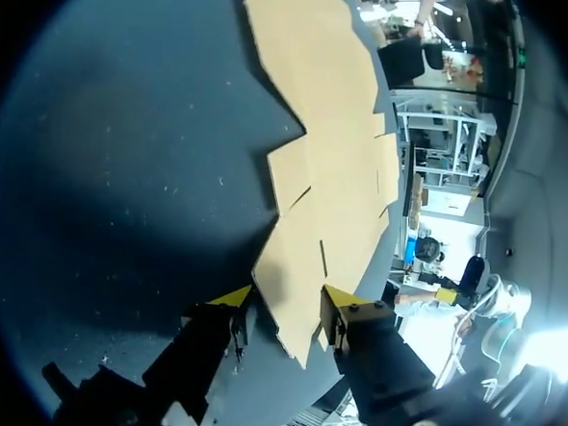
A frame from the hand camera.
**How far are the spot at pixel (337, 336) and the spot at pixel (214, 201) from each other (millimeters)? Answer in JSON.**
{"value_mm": 80}

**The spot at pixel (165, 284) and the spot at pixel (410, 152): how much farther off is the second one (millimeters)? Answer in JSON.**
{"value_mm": 1305}

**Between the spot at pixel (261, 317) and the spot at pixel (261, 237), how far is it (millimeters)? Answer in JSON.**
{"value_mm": 55}

